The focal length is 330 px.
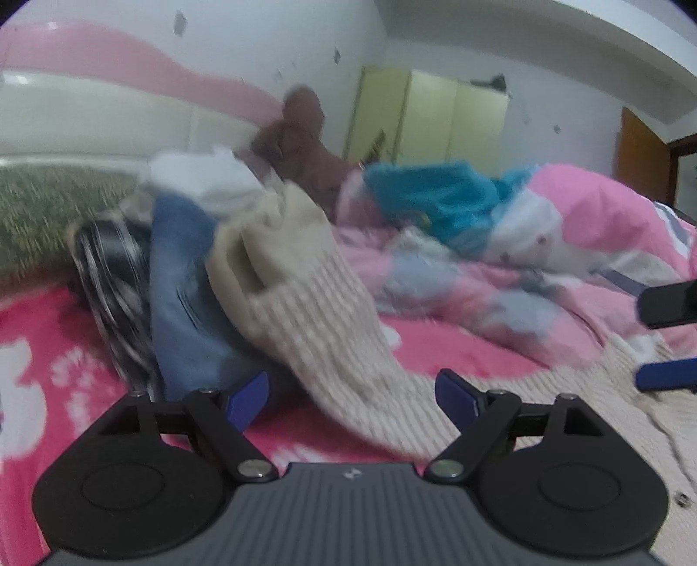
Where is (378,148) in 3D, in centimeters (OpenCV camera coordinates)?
(10.6, -58.6, 117.5)

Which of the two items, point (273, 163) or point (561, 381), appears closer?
point (561, 381)

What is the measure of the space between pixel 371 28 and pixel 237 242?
261.1 cm

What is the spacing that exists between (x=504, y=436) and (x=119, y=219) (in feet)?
1.320

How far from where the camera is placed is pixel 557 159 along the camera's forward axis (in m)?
2.036

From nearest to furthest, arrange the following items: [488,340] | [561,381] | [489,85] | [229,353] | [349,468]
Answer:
[349,468] → [229,353] → [561,381] → [488,340] → [489,85]

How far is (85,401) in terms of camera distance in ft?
0.704

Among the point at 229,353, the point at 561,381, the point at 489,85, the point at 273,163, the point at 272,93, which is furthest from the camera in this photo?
the point at 489,85

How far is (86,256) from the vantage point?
0.922 ft

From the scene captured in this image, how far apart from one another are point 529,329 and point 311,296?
46.0 cm

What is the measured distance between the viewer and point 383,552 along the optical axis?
0.040 m

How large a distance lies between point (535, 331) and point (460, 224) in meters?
0.316

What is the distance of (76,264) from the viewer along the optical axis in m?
0.286

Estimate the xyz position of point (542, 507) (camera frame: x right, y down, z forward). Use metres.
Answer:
(0.036, 0.039, 0.044)

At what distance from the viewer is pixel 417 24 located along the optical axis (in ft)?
6.896

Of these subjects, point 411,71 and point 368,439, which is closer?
point 368,439

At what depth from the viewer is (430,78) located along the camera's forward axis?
183.3cm

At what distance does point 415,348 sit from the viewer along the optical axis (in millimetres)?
514

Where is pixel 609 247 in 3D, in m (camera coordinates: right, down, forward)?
(0.602, -0.120, 0.579)

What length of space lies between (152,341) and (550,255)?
74.9cm

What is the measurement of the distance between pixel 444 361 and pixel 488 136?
1.985m

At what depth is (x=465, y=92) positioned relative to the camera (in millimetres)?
1815

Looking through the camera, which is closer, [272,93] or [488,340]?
[488,340]
